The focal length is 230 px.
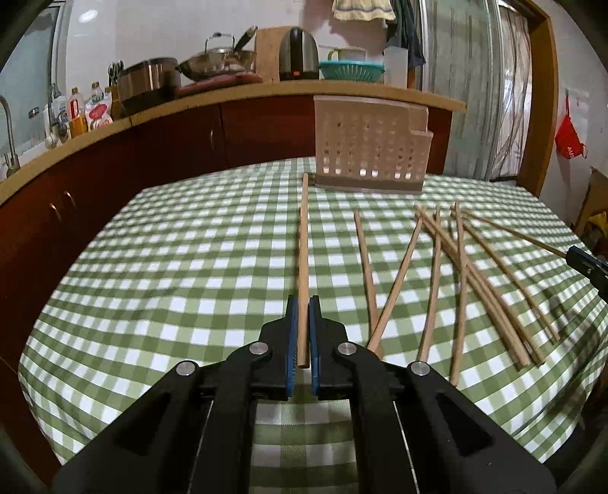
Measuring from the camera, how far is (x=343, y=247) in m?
0.245

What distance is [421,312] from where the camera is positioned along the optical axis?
0.559ft

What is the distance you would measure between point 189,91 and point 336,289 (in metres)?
0.831

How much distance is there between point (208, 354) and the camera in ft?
0.485

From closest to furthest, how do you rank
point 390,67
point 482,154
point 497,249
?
point 497,249 → point 390,67 → point 482,154

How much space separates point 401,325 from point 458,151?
176.1cm

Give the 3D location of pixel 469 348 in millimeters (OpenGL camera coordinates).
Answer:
(131, -81, -137)

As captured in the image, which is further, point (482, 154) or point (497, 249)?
point (482, 154)

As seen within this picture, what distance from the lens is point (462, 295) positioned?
16.9cm

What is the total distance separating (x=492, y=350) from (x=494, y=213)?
11.52 inches

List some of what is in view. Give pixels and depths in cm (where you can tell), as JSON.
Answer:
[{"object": "wooden counter", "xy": [228, 103], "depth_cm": 57.1}, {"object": "long wooden chopstick", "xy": [303, 247]}, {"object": "beige perforated basket", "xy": [371, 146], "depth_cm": 30.9}]

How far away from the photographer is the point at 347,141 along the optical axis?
0.311 meters

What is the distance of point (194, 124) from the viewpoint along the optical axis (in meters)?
0.602

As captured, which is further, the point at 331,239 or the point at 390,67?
the point at 390,67

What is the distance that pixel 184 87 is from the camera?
627mm

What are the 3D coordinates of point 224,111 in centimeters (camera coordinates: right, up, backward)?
(-23.4, 39.6, -58.7)

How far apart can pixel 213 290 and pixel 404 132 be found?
0.317 metres

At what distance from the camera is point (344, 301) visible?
0.186 metres
